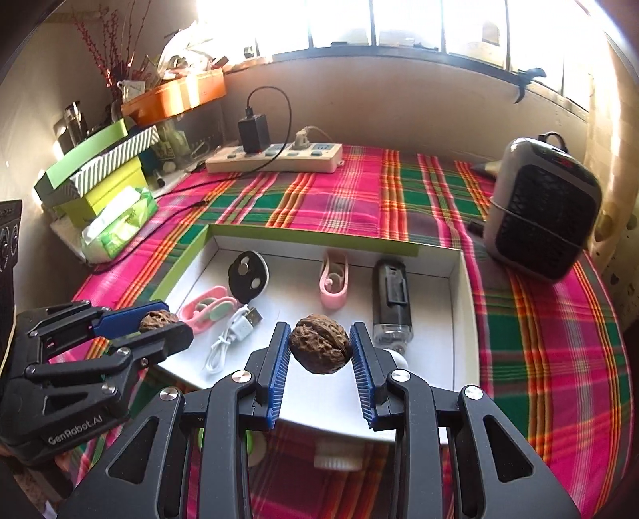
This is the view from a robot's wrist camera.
Input: how about the point at (365,217), is it farther than 0.2 m from the camera
Return a boolean.
Output: true
Input: what is distance of the point at (267,337) to the camera
(Unit: metres) Roughly is fine.
Output: That's 0.18 m.
Input: Please tell me the depth of the point at (169,392) as seen from the camera. (Unit: metres) Roughly is fine.
Output: 0.06 m or so.
Input: what is distance of the point at (423,182) to the camera
(Unit: metres) Roughly is fine.
Output: Somewhere near 0.33 m.
